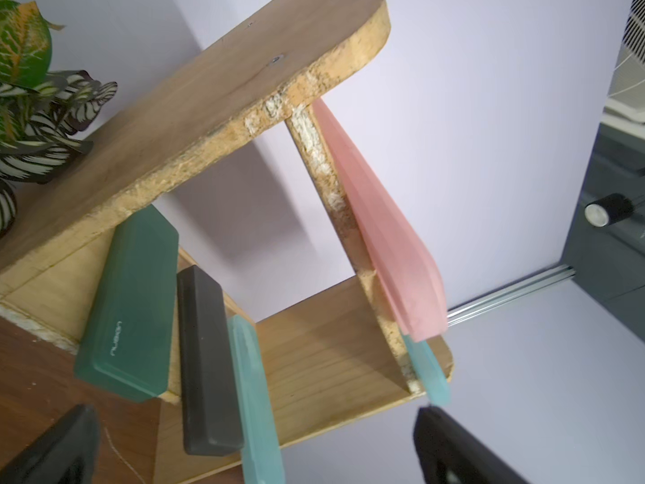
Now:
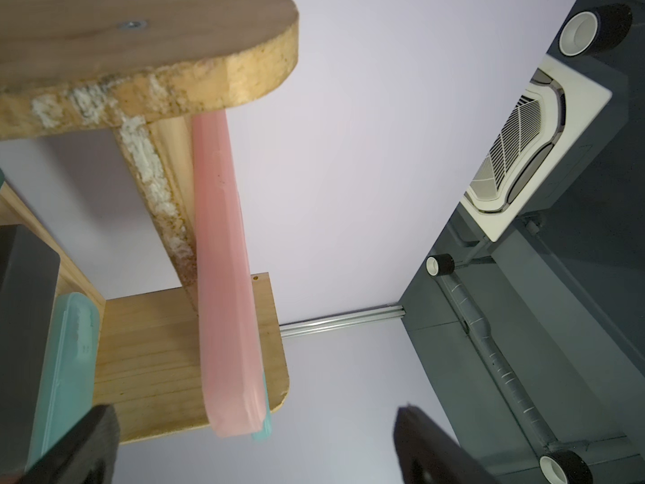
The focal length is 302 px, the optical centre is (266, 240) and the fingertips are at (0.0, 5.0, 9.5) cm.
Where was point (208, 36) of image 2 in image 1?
[328, 36]
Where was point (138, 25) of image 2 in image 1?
[278, 58]
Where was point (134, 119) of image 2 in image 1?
[299, 107]
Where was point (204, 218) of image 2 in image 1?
[345, 175]
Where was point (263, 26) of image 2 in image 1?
[362, 11]
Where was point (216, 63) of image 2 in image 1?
[344, 45]
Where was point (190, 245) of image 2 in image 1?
[342, 197]
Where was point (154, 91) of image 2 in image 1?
[309, 81]
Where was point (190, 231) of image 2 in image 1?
[340, 185]
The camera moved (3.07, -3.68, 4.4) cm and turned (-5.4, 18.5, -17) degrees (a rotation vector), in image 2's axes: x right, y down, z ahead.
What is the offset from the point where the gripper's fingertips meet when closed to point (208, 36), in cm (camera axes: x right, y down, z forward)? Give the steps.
Match in image 1: (328, 36)
Lens distortion: small
Without the rotation = (328, 36) rotated by (5.4, -18.5, 17) degrees = (294, 17)
Disparity in x = 294 − 208 = 86 px
Pixels from centre = 294 − 266 = 28 px
Depth = (focal length × move right − pixels from centre × move ahead) / disparity = (302 × 3.07 − 28 × 4.4) / 86 = (927.14 − 123.2) / 86 = 803.94 / 86 = 9.3 cm
Right of the camera ≈ -1.8 cm
Down from the camera ≈ -5.9 cm
From the fingertips = (right, down, depth) − fingertips = (-1.8, -5.9, 9.3) − (0.0, 5.0, 9.5) = (-1.8, -10.9, -0.2) cm
Between the fingers? no
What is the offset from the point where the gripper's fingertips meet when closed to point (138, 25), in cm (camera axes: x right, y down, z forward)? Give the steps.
Match in image 1: (278, 58)
Lens distortion: small
Without the rotation = (278, 58) rotated by (5.4, -18.5, 17) degrees = (240, 12)
Disparity in x = 240 − 138 = 102 px
Pixels from centre = 240 − 266 = -26 px
Depth = (focal length × move right − pixels from centre × move ahead) / disparity = (302 × 3.07 − (-26) × 4.4) / 102 = (927.14 − (-114.4)) / 102 = 1041.54 / 102 = 10.2 cm
Right of the camera ≈ -4.3 cm
Down from the camera ≈ -6.8 cm
From the fingertips = (right, down, depth) − fingertips = (-4.3, -6.8, 10.2) − (0.0, 5.0, 9.5) = (-4.3, -11.8, 0.7) cm
Between the fingers? no
